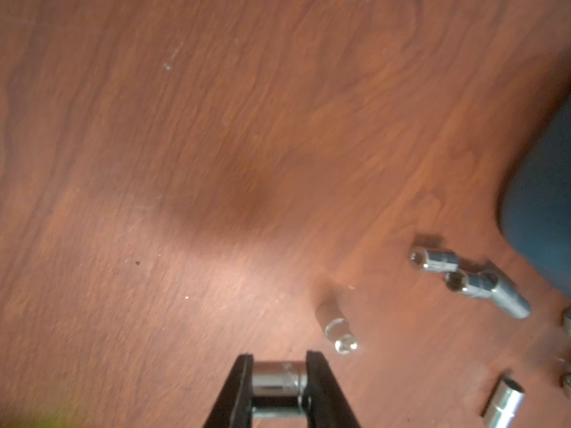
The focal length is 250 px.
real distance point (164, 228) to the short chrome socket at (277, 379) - 9cm
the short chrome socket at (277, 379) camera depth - 8cm
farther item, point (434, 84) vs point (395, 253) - point (395, 253)
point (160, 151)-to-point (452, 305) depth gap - 7cm
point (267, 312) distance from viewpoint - 16cm
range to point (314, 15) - 12cm
